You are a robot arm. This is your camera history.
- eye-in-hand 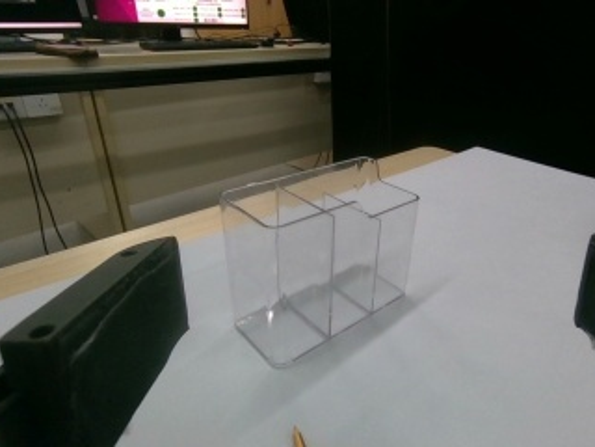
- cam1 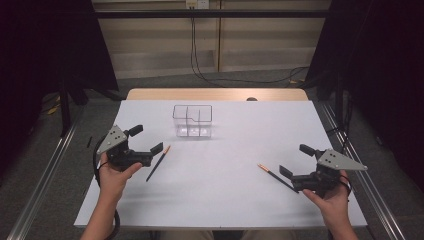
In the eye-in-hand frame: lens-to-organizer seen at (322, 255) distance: 0.236 metres
